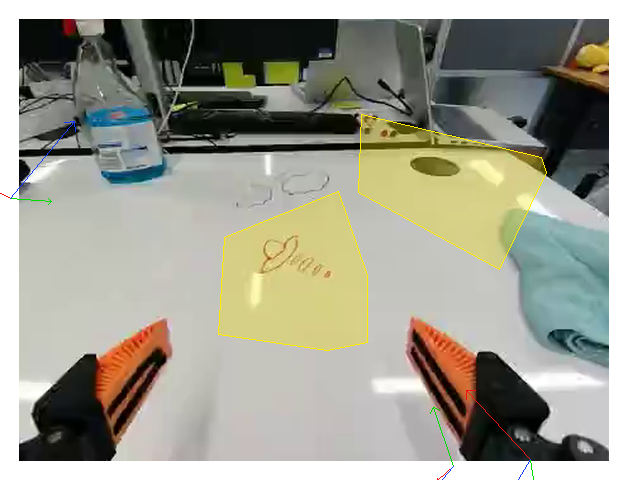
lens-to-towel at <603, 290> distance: 332 mm
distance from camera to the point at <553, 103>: 2282 mm
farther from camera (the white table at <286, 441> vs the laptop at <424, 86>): the laptop
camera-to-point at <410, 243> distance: 411 mm
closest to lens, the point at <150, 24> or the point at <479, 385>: the point at <479, 385>
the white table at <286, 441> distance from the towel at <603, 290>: 353 mm
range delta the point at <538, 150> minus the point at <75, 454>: 611 mm
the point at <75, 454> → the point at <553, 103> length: 2962 mm
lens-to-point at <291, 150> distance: 687 mm
